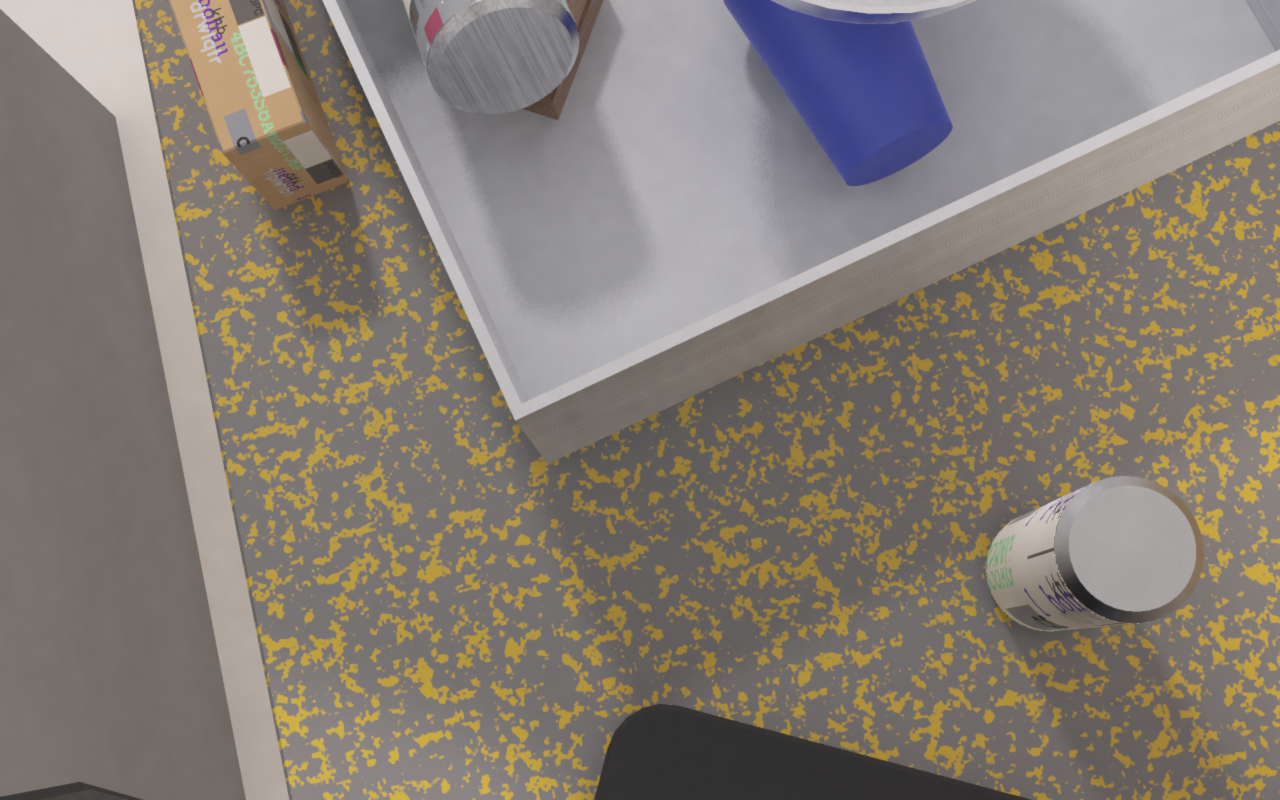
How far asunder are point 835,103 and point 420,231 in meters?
0.21

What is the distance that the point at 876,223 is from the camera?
67.1cm

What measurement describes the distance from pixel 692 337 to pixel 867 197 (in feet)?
0.56

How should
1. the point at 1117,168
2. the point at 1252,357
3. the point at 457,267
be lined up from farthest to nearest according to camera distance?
1. the point at 1252,357
2. the point at 1117,168
3. the point at 457,267

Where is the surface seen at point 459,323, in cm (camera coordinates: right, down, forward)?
(-8.5, -3.6, 67.4)

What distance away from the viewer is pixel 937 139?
25.29 inches

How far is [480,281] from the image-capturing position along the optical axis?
67.4cm

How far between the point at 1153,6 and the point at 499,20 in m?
0.32

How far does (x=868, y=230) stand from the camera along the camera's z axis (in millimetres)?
671

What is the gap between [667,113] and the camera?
685 mm

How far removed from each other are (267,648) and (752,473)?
235mm

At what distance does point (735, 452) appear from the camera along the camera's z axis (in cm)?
65.8

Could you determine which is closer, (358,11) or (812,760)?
(812,760)

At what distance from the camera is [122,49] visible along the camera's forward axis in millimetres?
1417

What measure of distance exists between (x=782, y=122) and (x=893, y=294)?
10.2cm

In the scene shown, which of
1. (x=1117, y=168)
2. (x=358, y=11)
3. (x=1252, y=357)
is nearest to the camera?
(x=1117, y=168)

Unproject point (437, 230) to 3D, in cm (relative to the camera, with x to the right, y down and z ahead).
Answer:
(-7.9, -6.6, 55.7)

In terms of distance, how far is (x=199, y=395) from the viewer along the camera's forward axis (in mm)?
1349

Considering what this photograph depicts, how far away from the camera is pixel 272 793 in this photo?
1.28 meters

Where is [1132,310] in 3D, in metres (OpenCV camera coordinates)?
(0.228, -0.041, 0.662)

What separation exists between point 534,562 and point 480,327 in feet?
0.48

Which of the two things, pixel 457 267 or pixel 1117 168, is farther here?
pixel 1117 168

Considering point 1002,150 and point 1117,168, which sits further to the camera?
point 1002,150
